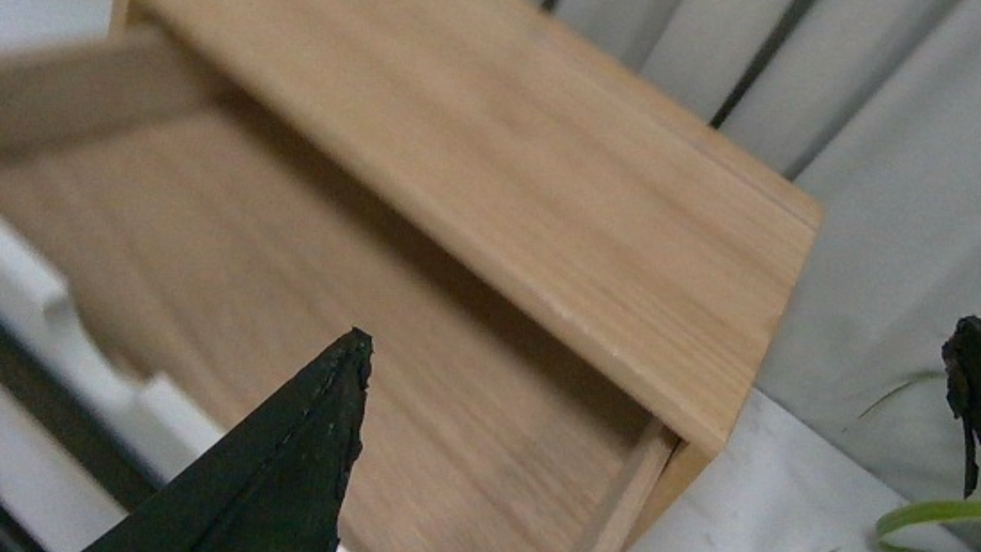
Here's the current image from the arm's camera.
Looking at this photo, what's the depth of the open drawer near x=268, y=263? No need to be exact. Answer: 34 cm.
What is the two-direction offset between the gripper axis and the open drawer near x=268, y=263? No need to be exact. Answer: Left 16 cm, down 14 cm.
